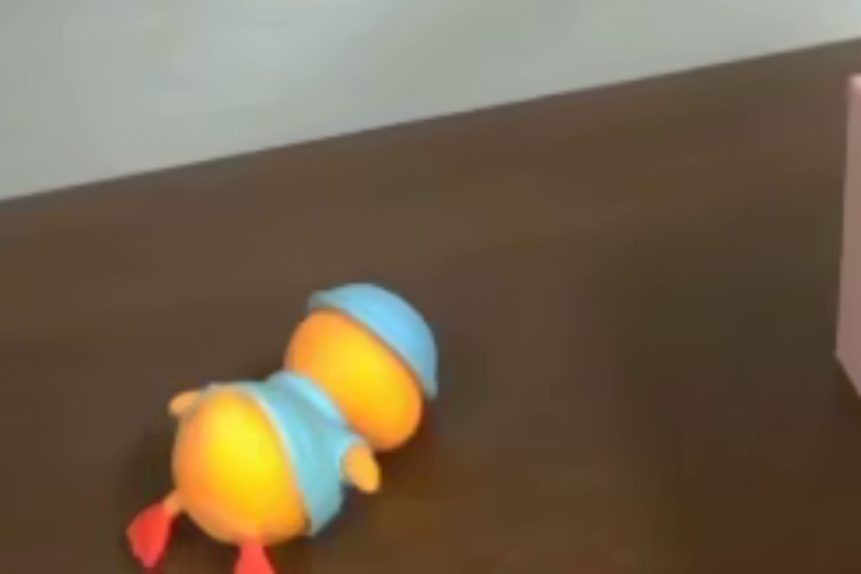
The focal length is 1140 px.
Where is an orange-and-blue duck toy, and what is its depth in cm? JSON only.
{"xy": [278, 439], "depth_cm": 33.6}
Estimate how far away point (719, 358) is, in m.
0.402
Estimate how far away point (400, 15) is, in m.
0.602
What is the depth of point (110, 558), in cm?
36.8
